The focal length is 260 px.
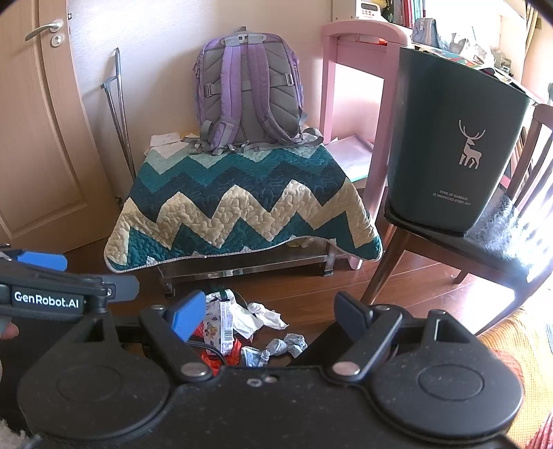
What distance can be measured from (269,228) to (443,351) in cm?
63.0

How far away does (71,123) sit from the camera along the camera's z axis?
2.232 ft

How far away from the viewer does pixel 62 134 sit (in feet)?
2.236

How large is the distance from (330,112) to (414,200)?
676 millimetres

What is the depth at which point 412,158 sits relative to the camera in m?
0.363

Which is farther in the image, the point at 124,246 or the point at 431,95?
the point at 124,246

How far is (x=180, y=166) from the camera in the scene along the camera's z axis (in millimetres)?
727

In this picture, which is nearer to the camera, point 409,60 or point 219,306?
point 409,60

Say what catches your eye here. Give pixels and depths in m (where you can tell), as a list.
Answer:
- dark green bin (453,149): 0.301 m
- dark wooden floor (415,280): 0.873 m
- wooden chair (498,256)

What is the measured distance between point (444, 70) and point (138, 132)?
40.48 inches

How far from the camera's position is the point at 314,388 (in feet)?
0.171

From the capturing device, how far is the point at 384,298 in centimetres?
83.2

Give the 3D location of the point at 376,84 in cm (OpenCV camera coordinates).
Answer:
(44.5, -65.0, 90.8)

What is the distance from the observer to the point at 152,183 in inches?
26.03

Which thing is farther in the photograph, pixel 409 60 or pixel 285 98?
pixel 285 98

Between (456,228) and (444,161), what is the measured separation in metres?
0.151

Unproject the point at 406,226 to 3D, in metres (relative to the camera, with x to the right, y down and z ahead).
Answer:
(0.252, -0.019, 0.445)

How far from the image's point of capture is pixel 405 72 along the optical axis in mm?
304
